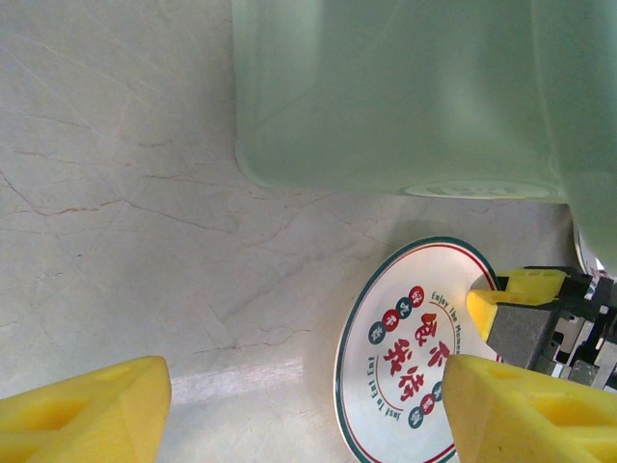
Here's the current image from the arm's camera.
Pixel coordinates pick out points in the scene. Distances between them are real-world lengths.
the spot at pixel [238, 290] / the spot at pixel [483, 424] distance: 16.2 cm
the spot at pixel [254, 279] observed depth: 22.3 cm
distance from camera to the spot at pixel [272, 184]: 22.1 cm
greater camera distance (the spot at pixel [483, 424], the spot at pixel [575, 231]): The spot at pixel [575, 231]
dist the spot at pixel [149, 372] to the spot at pixel [272, 184]: 15.2 cm
which farther the spot at pixel [149, 372] vs the spot at pixel [82, 18]: The spot at pixel [82, 18]
the spot at pixel [238, 290] z-depth: 21.9 cm
Euclidean distance the spot at pixel [575, 231] to the spot at pixel [82, 18]: 46.6 cm
